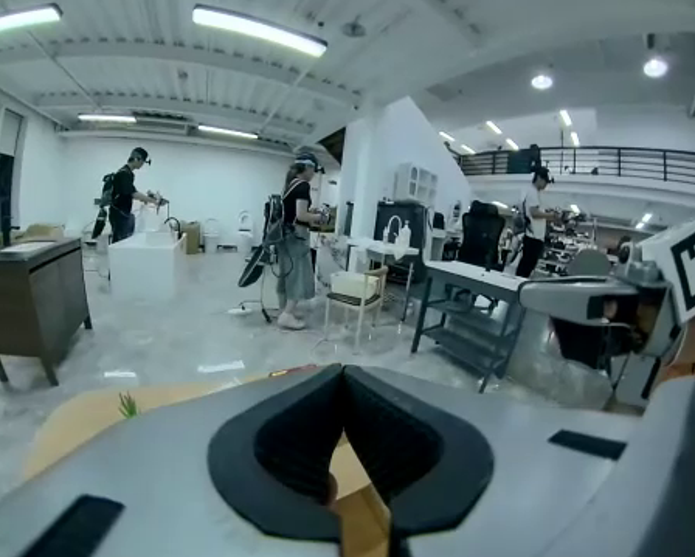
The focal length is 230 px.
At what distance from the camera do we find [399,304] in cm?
282.8

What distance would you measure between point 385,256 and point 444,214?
336.8 cm

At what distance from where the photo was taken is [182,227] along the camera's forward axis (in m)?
4.050

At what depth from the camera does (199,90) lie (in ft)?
8.408

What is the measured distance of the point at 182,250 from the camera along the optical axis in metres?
2.668

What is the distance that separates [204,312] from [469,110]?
600.2cm

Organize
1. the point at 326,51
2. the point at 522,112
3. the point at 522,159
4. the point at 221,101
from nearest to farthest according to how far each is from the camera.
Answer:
the point at 326,51
the point at 221,101
the point at 522,112
the point at 522,159

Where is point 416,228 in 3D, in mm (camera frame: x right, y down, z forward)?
(801, -565, 2607)

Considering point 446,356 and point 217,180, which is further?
point 217,180

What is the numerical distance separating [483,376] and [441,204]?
4.001 m

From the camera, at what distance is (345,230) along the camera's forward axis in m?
3.506

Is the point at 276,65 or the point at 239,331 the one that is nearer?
the point at 239,331

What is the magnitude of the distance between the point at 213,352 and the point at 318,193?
434.1 cm

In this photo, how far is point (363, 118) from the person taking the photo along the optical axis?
2730mm

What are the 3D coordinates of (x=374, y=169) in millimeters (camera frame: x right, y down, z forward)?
(355, -1377, 2771)

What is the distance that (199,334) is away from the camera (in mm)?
1701

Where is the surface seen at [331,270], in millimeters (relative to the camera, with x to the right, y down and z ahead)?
(-209, -99, 3012)

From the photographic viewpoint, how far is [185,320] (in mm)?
1852

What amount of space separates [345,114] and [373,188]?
58.54 inches

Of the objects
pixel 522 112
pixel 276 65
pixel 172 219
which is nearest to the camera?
pixel 276 65

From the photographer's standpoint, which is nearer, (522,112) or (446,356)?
(446,356)

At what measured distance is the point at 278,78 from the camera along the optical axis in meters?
2.176

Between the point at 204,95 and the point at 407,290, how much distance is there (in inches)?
168.04
